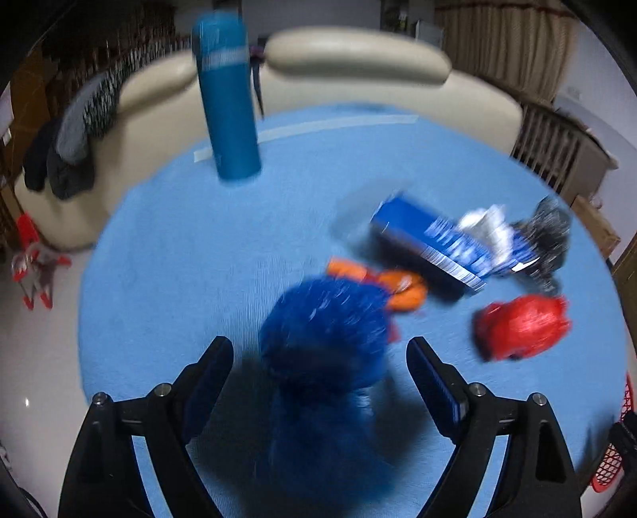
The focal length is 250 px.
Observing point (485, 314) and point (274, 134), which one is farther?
point (274, 134)

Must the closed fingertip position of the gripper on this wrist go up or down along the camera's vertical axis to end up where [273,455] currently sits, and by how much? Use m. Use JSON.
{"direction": "down", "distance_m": 0.070}

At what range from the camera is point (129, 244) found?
0.224m

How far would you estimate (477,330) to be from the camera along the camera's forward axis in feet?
0.534

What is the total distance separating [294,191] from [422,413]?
26.1 centimetres

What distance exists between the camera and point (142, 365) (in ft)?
0.460

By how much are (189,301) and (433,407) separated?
0.609ft

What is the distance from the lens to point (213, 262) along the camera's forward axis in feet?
0.684

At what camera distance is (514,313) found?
118 millimetres

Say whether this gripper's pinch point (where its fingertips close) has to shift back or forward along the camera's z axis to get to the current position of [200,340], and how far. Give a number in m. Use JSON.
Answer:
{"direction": "forward", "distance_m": 0.029}

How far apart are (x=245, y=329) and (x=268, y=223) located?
118mm

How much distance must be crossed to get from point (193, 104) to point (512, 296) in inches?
32.11

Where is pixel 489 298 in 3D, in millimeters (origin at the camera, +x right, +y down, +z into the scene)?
(156, 24, 183)

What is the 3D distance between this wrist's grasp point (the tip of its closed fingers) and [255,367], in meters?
0.054

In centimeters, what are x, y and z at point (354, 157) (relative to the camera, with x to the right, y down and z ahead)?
(5.7, -17.9, 34.8)

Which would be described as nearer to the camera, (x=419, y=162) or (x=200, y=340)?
(x=200, y=340)

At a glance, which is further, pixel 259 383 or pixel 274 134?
pixel 274 134

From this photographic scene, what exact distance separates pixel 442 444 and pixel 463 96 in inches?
32.75

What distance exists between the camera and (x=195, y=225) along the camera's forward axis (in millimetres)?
243

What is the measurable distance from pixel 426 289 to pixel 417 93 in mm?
648

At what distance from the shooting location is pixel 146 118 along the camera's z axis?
0.501 metres

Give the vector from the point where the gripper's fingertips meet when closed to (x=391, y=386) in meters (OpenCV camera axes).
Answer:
(0.047, 0.039, 0.011)

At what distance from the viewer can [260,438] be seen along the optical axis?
11.9cm

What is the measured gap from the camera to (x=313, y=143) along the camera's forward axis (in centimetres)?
38.6

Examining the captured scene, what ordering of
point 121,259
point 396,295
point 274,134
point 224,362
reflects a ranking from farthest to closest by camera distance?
point 274,134 > point 121,259 > point 396,295 > point 224,362

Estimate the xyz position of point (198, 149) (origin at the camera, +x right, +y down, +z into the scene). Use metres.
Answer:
(-0.237, -0.244, 0.396)

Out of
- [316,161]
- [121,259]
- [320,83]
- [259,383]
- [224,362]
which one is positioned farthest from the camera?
[320,83]
